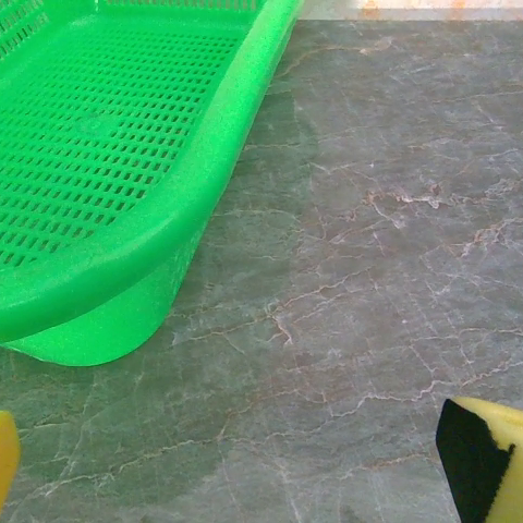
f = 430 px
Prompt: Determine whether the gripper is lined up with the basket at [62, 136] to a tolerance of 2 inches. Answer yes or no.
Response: no

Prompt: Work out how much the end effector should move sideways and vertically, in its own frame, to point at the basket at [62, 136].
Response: Shift 4.2 inches to the left and 1.0 inches up.

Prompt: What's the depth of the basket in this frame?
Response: The depth of the basket is 10.8 inches.

